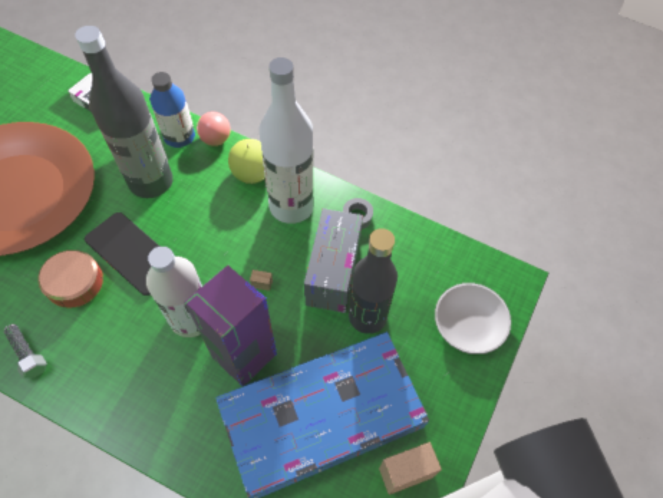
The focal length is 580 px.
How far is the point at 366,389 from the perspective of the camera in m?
0.796

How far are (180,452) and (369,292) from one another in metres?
0.341

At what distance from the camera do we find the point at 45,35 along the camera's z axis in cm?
248.6

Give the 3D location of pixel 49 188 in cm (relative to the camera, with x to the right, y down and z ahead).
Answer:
(-46.9, -9.9, 100.0)

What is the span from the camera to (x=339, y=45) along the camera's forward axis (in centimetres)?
250.2

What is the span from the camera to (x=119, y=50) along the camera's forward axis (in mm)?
2452

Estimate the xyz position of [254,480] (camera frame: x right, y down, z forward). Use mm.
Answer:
(-98, 296, 735)

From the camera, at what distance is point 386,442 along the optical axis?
2.607 ft

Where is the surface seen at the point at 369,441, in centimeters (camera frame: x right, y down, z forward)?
(5.1, 25.7, 76.1)

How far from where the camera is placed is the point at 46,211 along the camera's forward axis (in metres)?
0.977

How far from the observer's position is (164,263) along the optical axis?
0.724 metres

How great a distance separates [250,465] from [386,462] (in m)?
0.177

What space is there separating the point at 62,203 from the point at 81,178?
5.1cm

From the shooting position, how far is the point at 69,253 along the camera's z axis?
90.4 cm

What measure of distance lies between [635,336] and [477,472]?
0.715m

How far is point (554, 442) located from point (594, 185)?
6.884ft

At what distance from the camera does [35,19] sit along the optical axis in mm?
2531
